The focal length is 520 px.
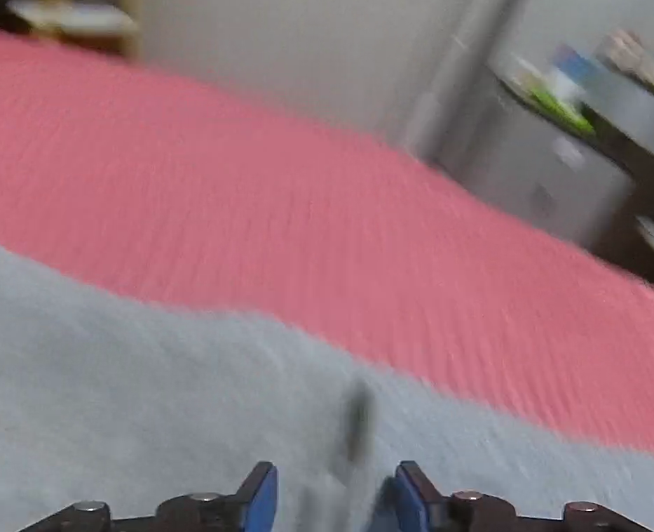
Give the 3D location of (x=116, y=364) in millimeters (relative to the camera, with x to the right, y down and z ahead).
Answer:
(-77, 34, 179)

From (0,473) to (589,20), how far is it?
1827 millimetres

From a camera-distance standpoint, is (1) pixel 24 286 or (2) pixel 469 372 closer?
(1) pixel 24 286

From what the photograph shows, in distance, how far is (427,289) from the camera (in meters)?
0.35

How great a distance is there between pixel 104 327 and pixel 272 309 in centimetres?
10.9

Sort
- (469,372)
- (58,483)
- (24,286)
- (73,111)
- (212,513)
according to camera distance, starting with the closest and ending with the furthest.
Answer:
(212,513) < (58,483) < (24,286) < (469,372) < (73,111)

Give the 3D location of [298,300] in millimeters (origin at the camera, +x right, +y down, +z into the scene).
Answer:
(-16, 19, 295)

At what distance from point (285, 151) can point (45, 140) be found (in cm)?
19.8

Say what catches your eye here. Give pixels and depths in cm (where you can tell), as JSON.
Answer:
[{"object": "blurred fabric ridge", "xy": [355, 444]}, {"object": "pink bedspread", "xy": [261, 198], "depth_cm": 36.8}]

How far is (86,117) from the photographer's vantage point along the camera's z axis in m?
0.38

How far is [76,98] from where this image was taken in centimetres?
39.8

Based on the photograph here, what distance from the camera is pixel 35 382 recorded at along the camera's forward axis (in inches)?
6.32

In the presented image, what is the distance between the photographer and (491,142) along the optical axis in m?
1.36

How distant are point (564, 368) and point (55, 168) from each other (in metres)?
0.38

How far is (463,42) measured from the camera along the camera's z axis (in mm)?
1366

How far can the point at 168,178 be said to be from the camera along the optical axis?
13.62 inches

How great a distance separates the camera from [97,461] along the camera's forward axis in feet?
0.49
